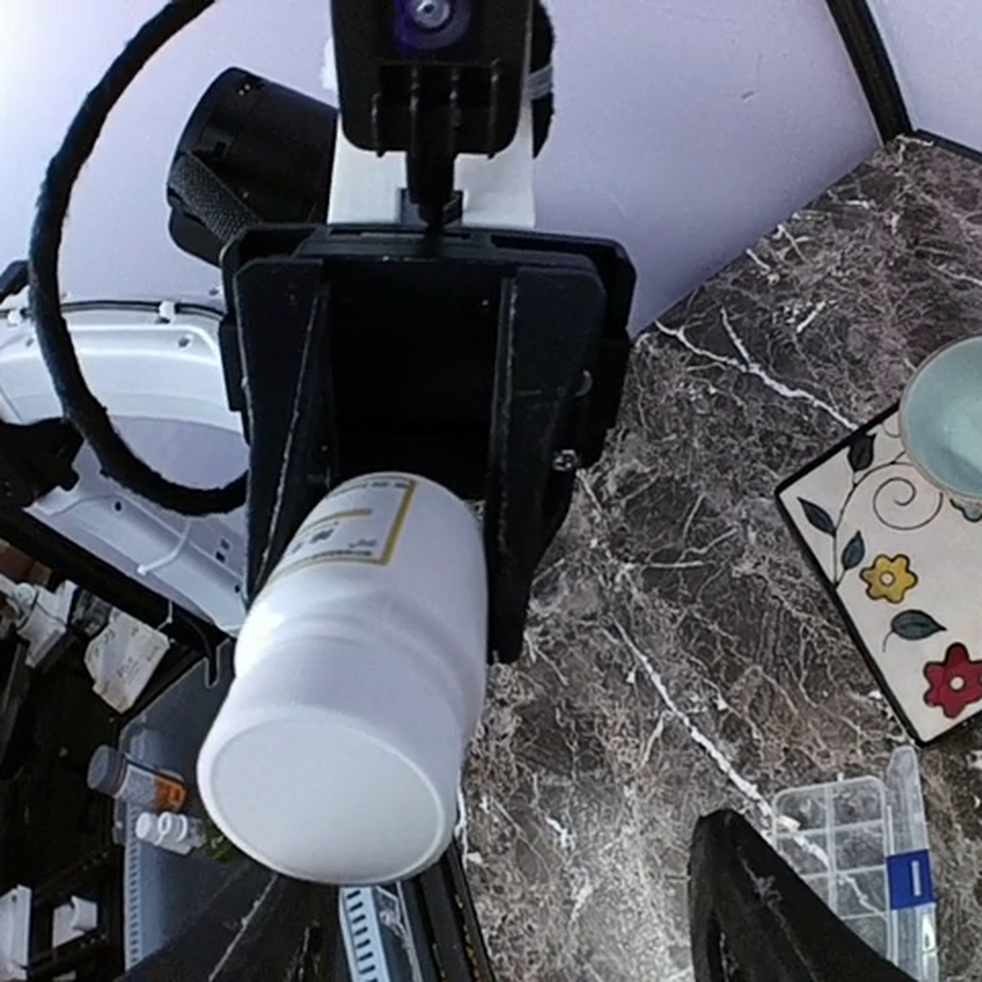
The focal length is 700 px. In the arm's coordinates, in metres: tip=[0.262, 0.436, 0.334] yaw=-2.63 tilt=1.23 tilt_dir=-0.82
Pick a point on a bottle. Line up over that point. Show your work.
Bottle: at (350, 706)
Where the gripper would land: (513, 848)
Error right in the picture ≈ 0.009 m, ignoring height (the point only appears left of the landing spot because of the viewpoint)
Error up in the picture ≈ 0.005 m
Picture right, in the arm's axes = (cos(yaw), sin(yaw)) = (cos(-2.63), sin(-2.63)) = (-0.872, -0.490)
Picture up, in the arm's axes = (-sin(yaw), cos(yaw)) = (0.490, -0.872)
Move = error right × picture right + error up × picture up = 0.009 × (-0.872, -0.490) + 0.005 × (0.490, -0.872) = (-0.005, -0.009) m
Goal = tip + move = (0.262, 0.436) + (-0.005, -0.009) = (0.257, 0.427) m
Length of the move = √((-0.005)² + (-0.009)²) = 0.010 m
Lined up before moving (within 0.02 m)? 0.010 < 0.02, so yes
